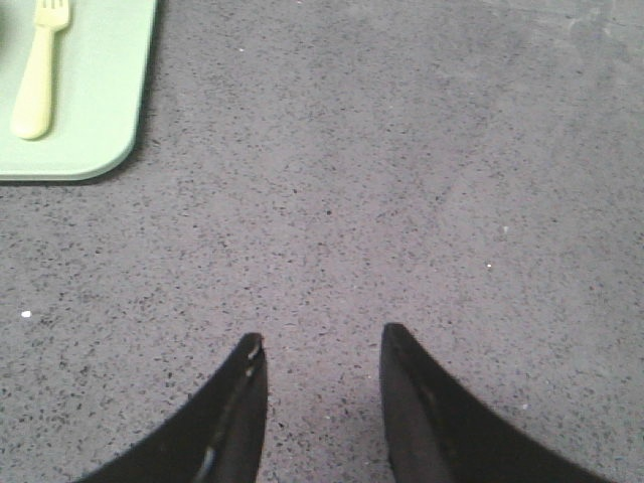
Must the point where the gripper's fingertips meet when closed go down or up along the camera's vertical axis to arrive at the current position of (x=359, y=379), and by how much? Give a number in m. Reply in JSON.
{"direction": "down", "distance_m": 0.046}

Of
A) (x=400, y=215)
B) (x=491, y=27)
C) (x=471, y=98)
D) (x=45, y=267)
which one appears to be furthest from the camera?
(x=491, y=27)

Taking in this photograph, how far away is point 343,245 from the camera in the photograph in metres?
0.30

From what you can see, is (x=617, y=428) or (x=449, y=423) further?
(x=617, y=428)

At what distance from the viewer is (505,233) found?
12.48 inches

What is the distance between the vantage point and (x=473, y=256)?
306 millimetres

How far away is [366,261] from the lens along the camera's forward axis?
0.973 feet

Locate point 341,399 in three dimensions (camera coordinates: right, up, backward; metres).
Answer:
(0.011, -0.086, -0.251)

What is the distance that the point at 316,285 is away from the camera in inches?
11.21

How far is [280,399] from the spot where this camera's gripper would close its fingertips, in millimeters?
144

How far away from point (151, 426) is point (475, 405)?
19.9cm

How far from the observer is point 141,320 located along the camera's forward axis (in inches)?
10.42

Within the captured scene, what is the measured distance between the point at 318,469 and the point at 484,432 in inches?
7.22

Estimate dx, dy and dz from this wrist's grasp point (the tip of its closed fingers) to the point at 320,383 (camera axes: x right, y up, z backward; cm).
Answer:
(-0.2, -4.7, -13.8)

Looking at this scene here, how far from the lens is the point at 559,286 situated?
30.0cm

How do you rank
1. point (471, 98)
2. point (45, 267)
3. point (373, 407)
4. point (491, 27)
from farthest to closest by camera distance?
1. point (491, 27)
2. point (471, 98)
3. point (45, 267)
4. point (373, 407)

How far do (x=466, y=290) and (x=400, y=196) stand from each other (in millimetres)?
74

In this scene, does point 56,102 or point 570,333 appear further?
point 56,102

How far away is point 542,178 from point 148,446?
1.099 ft

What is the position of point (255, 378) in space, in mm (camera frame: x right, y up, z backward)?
(-12, -27, -92)

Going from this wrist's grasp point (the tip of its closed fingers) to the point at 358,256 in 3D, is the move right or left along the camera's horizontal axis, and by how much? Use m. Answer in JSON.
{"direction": "right", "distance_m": 0.021}

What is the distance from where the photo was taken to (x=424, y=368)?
0.09 meters

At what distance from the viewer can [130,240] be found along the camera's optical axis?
11.42 inches

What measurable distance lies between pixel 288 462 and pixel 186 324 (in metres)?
0.09

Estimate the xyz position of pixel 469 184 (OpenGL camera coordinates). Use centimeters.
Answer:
(10.2, 3.1, -33.7)

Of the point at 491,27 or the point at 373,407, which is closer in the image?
the point at 373,407

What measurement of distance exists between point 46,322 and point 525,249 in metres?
0.28
